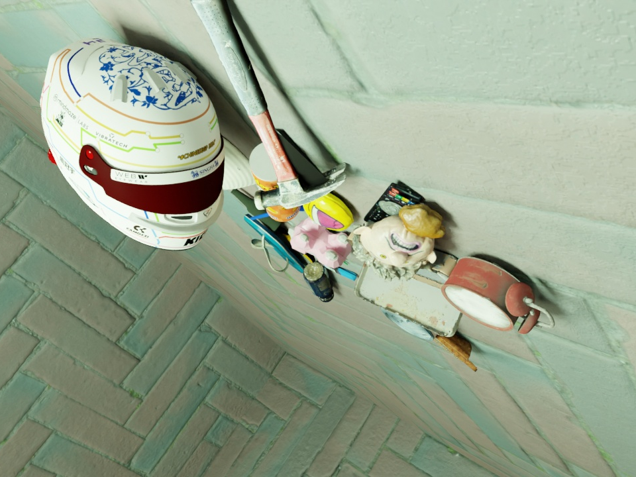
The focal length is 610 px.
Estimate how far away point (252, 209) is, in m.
1.26
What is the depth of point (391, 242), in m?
0.81
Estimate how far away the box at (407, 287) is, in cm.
98.6
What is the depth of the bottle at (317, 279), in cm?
145.4
